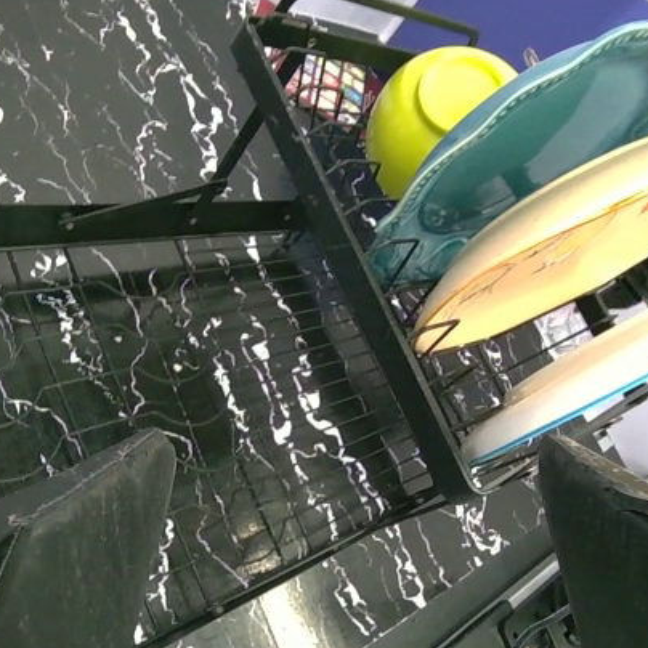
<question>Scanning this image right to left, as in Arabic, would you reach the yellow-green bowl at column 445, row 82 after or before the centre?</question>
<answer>before</answer>
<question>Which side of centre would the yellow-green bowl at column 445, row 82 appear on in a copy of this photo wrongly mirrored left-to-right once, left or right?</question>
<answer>left</answer>
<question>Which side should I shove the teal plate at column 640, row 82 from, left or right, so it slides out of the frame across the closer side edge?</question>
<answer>left</answer>
